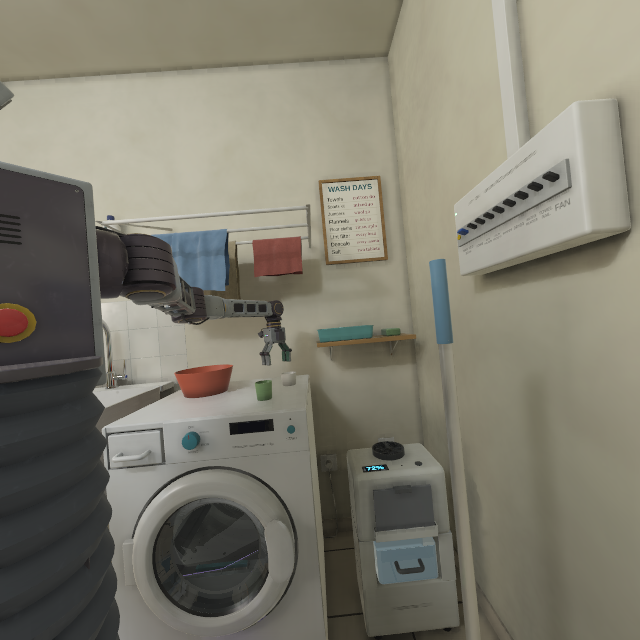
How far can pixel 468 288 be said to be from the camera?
942mm

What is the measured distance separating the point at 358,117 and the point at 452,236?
97.2 centimetres

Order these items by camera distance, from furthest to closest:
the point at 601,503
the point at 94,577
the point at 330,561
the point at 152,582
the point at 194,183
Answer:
the point at 194,183, the point at 330,561, the point at 152,582, the point at 601,503, the point at 94,577

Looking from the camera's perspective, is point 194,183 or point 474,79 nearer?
point 474,79

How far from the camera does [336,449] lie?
4.846 feet

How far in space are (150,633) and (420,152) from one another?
191.8 centimetres

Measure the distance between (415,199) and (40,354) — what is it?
1.39 metres

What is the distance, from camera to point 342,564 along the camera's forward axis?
1.26 m

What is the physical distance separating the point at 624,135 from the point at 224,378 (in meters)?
1.24

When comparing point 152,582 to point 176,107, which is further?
point 176,107

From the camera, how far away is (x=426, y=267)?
1263 millimetres

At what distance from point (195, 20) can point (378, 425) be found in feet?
6.92

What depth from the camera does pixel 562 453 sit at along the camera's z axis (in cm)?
62.6

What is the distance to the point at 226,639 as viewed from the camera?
0.81 metres

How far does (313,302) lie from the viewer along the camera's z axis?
4.887 feet

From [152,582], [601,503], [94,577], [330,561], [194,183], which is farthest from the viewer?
[194,183]

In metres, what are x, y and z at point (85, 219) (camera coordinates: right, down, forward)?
(-0.332, -0.142, 0.398)

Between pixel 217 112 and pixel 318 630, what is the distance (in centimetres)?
219.0

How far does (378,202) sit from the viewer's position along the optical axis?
149.9 cm

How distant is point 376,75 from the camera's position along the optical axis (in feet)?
4.99

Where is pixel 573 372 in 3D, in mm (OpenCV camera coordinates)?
(525, 109, 582)

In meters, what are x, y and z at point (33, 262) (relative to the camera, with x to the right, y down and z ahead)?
(-0.363, -0.073, 0.356)
